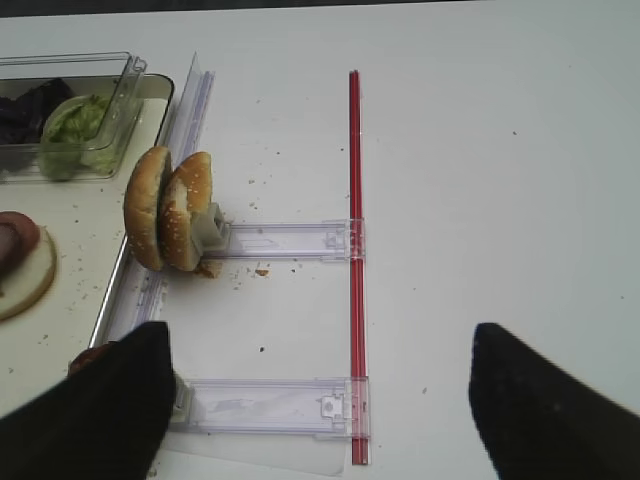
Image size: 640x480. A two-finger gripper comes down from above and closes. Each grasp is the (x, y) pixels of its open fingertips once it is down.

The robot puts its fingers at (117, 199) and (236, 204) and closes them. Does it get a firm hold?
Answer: Yes

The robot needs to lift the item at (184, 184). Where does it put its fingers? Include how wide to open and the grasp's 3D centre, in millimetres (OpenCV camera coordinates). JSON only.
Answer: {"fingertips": [[118, 206], [231, 200]], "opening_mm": 81, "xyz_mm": [-106, -15, 352]}

